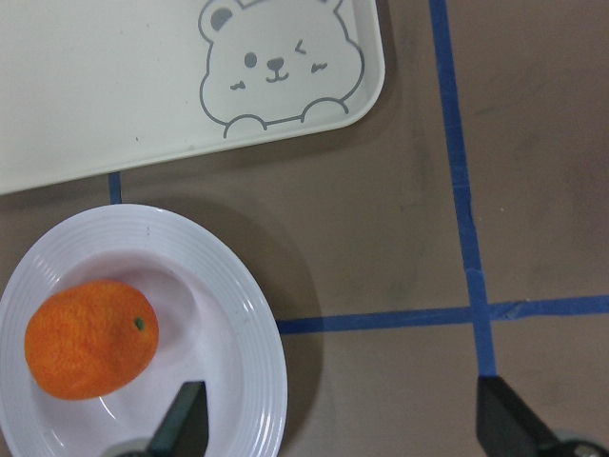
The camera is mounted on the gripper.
**If the camera image were accidentally flipped horizontally twice, which side of the gripper would the orange at pixel (x=91, y=335) be on, right or left?**
left

**If the orange at pixel (x=91, y=335) were pushed sideways toward the image's middle, would it go right or left?**
right

